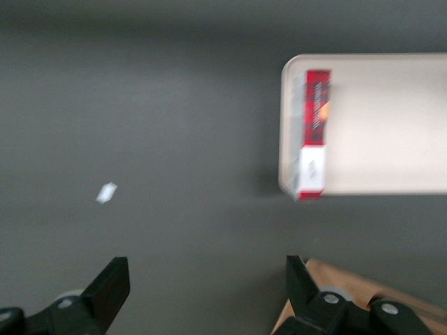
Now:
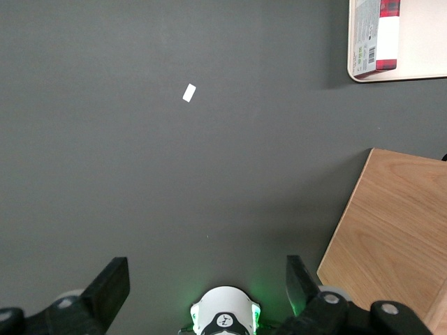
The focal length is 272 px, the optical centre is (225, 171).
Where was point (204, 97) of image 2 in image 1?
[124, 196]
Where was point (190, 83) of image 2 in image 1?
[110, 181]
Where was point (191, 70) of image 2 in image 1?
[110, 167]
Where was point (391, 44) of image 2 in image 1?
[316, 173]
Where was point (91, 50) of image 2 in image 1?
[2, 139]
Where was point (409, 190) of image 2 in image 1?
out of view
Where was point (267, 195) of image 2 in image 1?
[191, 300]
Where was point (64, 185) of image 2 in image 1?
out of view
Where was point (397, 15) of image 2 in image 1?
[322, 146]
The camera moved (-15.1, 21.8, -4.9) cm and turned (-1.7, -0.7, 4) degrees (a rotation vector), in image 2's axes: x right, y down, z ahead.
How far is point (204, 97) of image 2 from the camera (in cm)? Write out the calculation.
In image 1: (124, 196)
Lens distortion: small
Corrected for the turn = (124, 196) rotated by (1.7, 0.7, -4) degrees = (130, 195)
Shift in y = 195 - 97 = 98 px
Pixels from centre = 195 - 171 = 24 px
Depth = (focal length * move down - pixels from centre * move ahead) / shift = (272 * 21.8 - 24 * (-4.9)) / 98 = (5929.6 - (-117.6)) / 98 = 6047.2 / 98 = 61.7 cm
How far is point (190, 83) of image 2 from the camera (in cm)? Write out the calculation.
In image 1: (110, 181)
Lens distortion: small
Corrected for the turn = (110, 181) rotated by (1.7, 0.7, -4) degrees = (115, 181)
Shift in y = 181 - 83 = 98 px
Pixels from centre = 181 - 171 = 10 px
Depth = (focal length * move down - pixels from centre * move ahead) / shift = (272 * 21.8 - 10 * (-4.9)) / 98 = (5929.6 - (-49)) / 98 = 5978.6 / 98 = 61.0 cm
